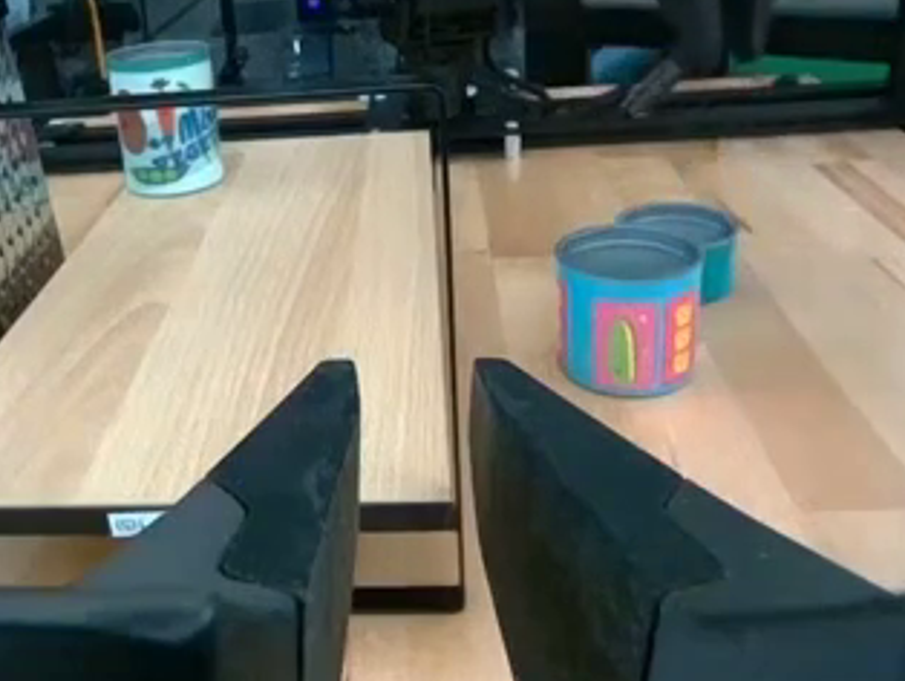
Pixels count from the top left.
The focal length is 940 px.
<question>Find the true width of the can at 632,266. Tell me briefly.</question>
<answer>Looks like 5.8 cm.</answer>
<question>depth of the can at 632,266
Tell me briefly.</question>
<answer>Looks like 43.4 cm.</answer>
